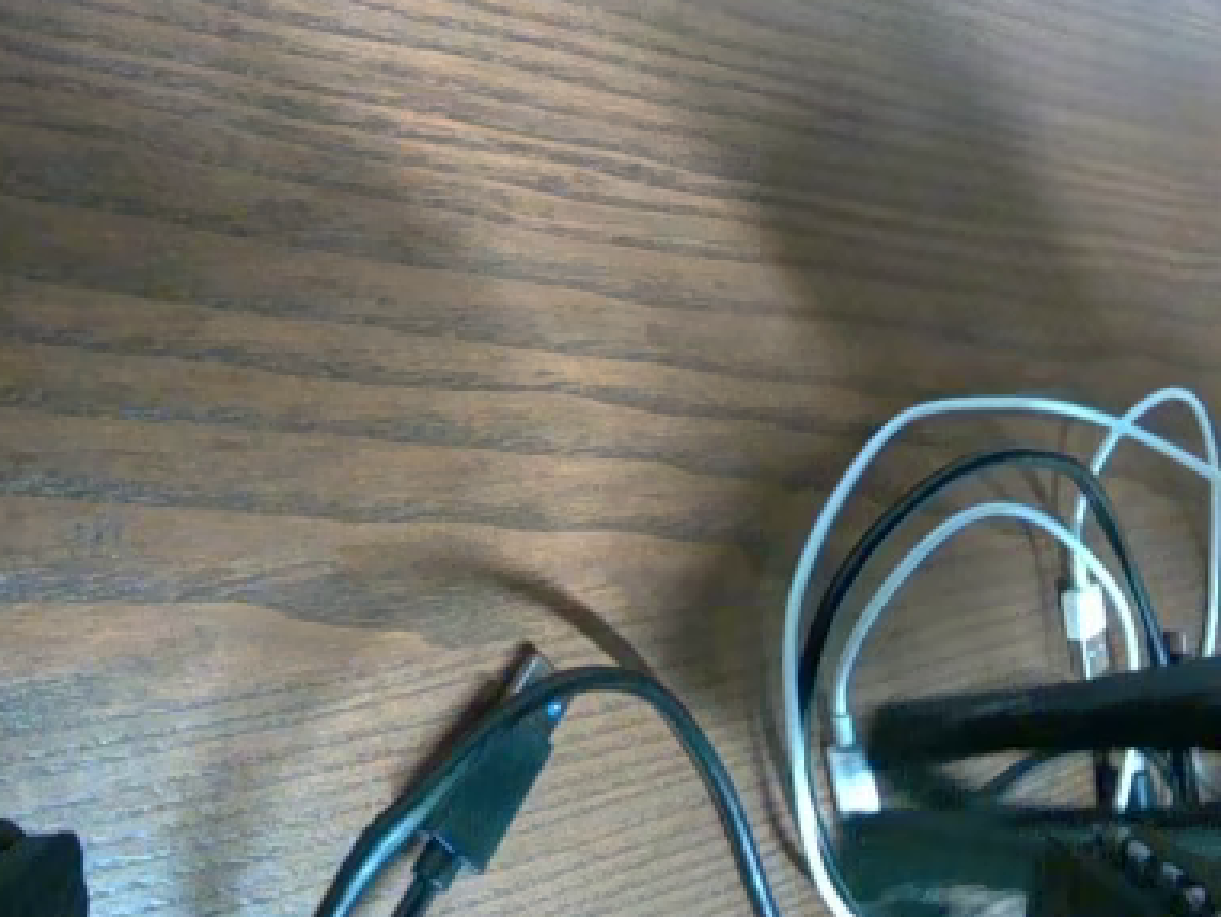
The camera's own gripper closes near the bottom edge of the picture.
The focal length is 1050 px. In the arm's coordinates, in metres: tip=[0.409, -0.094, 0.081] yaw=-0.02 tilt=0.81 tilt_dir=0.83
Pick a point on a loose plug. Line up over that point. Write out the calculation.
Loose plug: pixel (485, 787)
Going straight down, the gripper lands at: (242, 774)
Error right in the image ≈ 0.043 m
Error up in the image ≈ -0.004 m
Image right, in the arm's axes = (cos(yaw), sin(yaw)) = (cos(-0.02), sin(-0.02)) = (1.000, -0.020)
Image up, in the arm's axes = (-sin(yaw), cos(yaw)) = (0.020, 1.000)
Move = error right · image right + error up · image up = 0.043 · (1.000, -0.020) + (-0.004) · (0.020, 1.000) = (0.043, -0.005) m
Target = tip + move = (0.409, -0.094) + (0.043, -0.005) = (0.452, -0.099) m
Length of the move = √(0.043² + (-0.005)²) = 0.043 m
Lined up already (within 0.02 m)? 0.043 ≥ 0.02, so no
